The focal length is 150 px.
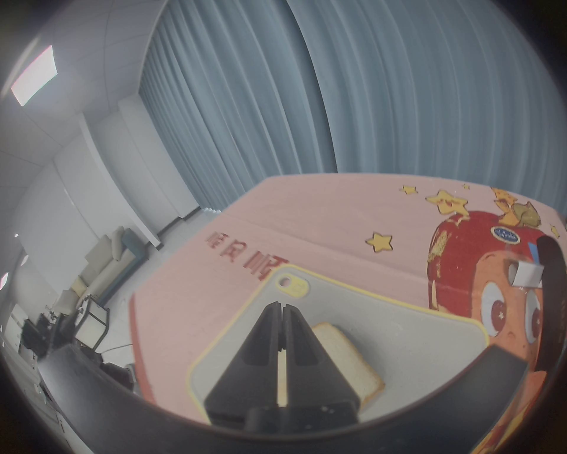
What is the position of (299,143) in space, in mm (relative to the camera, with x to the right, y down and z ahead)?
(93, -519, 876)

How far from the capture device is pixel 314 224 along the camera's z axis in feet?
0.845

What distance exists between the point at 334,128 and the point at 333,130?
0.013 metres

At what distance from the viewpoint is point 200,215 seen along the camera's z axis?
9.398 ft

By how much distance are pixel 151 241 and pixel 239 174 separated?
7.426ft

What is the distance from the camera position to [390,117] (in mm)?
529

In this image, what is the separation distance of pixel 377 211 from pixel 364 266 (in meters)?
0.113

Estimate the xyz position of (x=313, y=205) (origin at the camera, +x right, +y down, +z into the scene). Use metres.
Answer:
(0.059, -0.045, 0.306)

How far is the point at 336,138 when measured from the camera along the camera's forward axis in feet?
2.307

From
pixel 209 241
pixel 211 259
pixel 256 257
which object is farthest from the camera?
pixel 209 241

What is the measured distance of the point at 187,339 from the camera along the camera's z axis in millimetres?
153

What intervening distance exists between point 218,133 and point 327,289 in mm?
1583

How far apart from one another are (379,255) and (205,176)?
2.294m

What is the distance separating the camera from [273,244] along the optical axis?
9.90 inches

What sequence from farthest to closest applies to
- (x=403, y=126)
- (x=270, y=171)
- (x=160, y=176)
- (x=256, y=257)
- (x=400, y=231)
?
1. (x=160, y=176)
2. (x=270, y=171)
3. (x=403, y=126)
4. (x=256, y=257)
5. (x=400, y=231)

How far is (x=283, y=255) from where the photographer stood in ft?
0.737

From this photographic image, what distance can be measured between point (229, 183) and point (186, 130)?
887 mm

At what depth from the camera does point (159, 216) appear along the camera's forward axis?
2.662 m

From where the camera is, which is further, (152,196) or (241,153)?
(152,196)

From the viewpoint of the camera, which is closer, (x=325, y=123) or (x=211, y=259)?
(x=211, y=259)

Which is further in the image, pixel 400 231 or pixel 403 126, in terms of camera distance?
pixel 403 126

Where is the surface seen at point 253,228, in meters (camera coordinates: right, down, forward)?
(-0.063, 0.002, 0.312)

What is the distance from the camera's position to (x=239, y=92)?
836 millimetres
